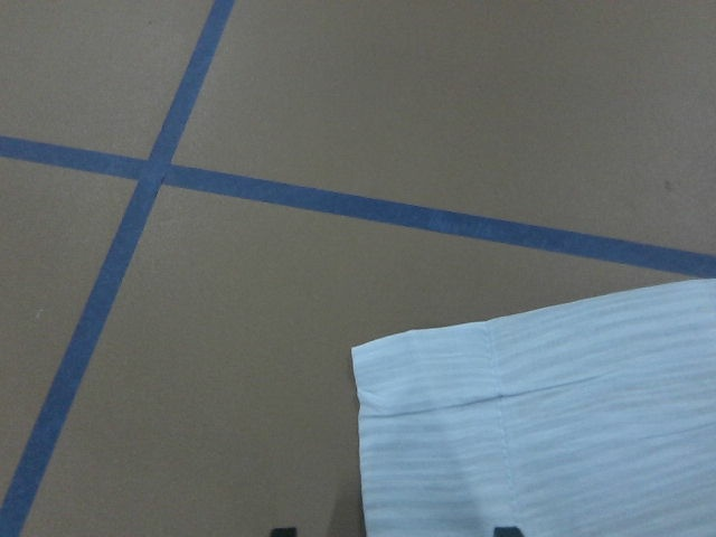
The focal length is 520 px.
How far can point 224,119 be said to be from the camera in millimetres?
223

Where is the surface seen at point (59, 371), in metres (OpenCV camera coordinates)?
(-0.106, 0.036, 0.184)

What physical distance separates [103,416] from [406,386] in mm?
104

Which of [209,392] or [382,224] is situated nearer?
[209,392]

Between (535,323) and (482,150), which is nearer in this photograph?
(535,323)

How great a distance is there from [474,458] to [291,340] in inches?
2.87

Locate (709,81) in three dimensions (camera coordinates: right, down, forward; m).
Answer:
(0.150, -0.081, 0.221)

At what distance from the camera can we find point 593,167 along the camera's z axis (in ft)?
0.678

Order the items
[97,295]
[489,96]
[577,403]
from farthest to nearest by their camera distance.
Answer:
[489,96], [97,295], [577,403]

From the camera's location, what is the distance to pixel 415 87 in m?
0.225

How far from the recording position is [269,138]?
0.715 ft

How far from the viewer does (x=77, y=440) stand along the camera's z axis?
0.573ft

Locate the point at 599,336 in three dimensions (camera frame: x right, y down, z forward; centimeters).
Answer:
(8.3, 2.2, 18.0)

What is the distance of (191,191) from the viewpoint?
210mm

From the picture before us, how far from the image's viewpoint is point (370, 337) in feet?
0.604

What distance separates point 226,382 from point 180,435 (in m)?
0.022

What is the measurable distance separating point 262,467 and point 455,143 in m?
0.143

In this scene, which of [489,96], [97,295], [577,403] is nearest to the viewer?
[577,403]

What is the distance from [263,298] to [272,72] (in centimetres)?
10.7

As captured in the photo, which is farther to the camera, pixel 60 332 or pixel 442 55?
pixel 442 55

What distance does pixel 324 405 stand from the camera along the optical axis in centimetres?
17.6

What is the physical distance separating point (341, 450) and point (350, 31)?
18.2cm

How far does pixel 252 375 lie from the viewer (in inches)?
7.11
